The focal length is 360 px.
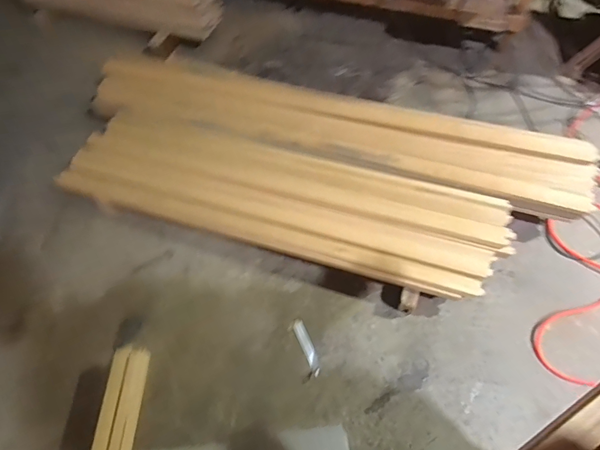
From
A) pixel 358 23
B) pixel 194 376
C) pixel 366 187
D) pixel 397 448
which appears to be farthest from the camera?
pixel 358 23

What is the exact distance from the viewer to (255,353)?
1.300 metres

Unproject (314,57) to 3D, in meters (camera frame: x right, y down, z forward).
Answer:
(0.076, -0.890, 1.926)

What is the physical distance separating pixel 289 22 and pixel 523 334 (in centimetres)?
190.3

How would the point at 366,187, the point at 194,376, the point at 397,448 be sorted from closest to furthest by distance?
the point at 397,448 < the point at 194,376 < the point at 366,187

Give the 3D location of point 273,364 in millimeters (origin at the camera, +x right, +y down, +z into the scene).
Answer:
(-93, 493, 1284)

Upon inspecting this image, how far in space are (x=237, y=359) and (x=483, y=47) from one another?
179.4 cm

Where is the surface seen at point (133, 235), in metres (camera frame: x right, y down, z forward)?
(-0.686, 0.042, 1.499)

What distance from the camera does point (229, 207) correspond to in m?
1.382

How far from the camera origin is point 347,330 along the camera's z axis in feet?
4.245

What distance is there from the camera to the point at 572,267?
135.4 cm

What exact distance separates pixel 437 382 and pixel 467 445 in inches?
7.34

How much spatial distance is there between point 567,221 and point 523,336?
47.2 cm

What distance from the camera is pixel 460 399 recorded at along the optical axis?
118.4cm

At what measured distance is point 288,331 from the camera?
131.9 centimetres

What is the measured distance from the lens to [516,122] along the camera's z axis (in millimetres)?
1688

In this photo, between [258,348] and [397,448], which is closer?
[397,448]

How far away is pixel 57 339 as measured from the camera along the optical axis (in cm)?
135.5

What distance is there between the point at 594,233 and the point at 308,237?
1076mm

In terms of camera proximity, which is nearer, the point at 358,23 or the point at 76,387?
the point at 76,387

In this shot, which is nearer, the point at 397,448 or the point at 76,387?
the point at 397,448

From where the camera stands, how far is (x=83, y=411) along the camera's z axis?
1288 mm

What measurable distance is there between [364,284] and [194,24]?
5.514 feet
